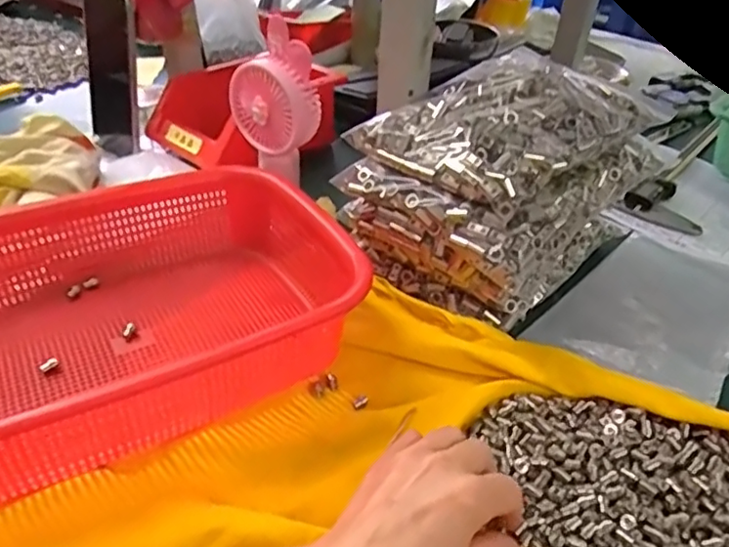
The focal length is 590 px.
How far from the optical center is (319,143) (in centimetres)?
64.3

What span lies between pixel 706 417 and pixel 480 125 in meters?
0.233

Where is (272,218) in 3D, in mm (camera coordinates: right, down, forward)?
(-75, -45, 483)

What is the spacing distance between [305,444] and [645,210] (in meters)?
0.431

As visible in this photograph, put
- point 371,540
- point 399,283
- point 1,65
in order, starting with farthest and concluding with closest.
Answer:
point 1,65
point 399,283
point 371,540

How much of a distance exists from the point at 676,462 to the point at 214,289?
1.090 feet

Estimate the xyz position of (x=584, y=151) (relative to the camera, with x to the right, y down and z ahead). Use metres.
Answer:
(0.153, -0.085, 0.411)

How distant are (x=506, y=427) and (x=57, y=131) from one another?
43.4 cm

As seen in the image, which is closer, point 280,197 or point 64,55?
point 280,197

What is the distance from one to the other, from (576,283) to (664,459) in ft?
0.595

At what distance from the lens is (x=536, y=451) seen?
34.7 cm

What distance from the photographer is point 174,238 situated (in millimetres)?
481

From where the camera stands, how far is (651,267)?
1.689 feet

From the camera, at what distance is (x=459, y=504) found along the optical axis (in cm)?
25.8

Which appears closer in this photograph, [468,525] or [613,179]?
[468,525]

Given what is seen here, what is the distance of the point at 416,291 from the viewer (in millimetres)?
449

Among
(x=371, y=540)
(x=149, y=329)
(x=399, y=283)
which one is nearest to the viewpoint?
(x=371, y=540)

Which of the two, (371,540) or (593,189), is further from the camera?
(593,189)

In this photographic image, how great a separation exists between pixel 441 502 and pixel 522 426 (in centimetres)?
12.7

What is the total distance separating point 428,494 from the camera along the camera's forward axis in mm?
264

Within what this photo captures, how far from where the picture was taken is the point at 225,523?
28.9 cm

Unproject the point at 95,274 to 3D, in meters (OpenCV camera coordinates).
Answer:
(-0.209, 0.001, 0.458)

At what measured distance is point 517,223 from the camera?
38.6 cm
